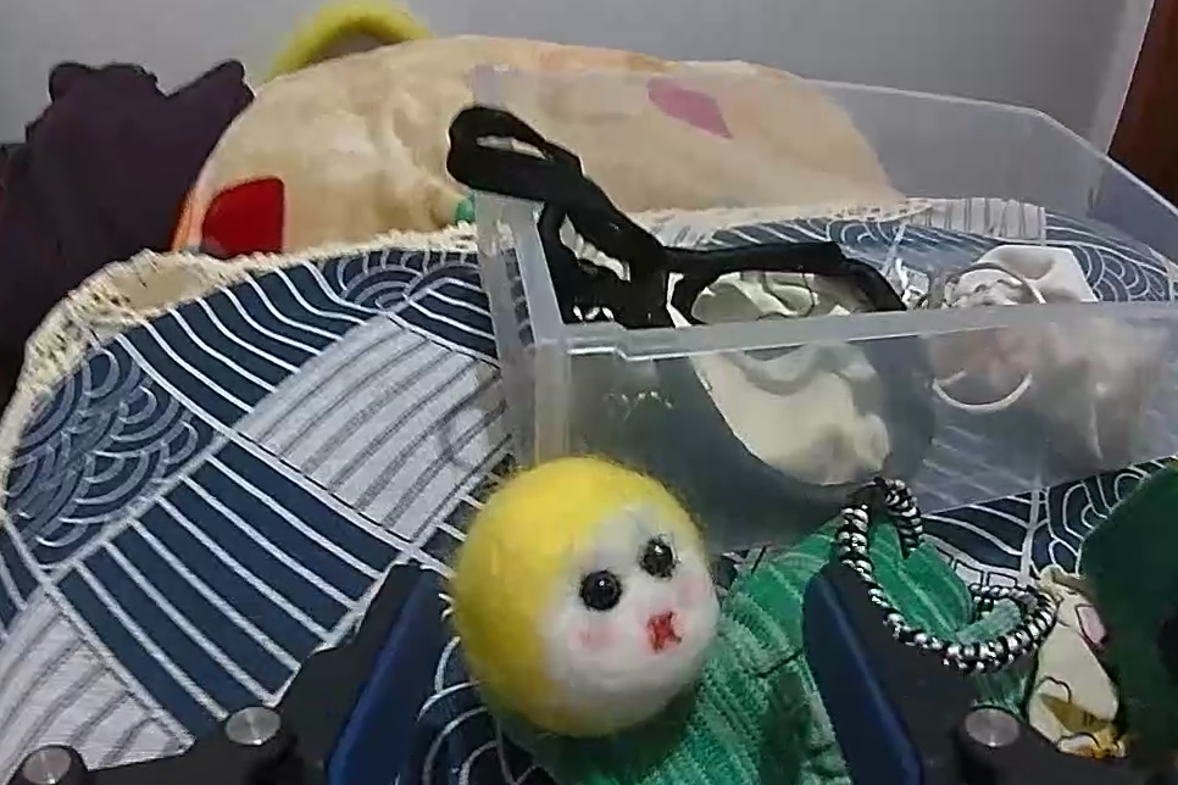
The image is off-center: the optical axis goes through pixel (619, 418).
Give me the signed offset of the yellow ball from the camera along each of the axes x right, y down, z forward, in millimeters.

(-6, 33, 111)

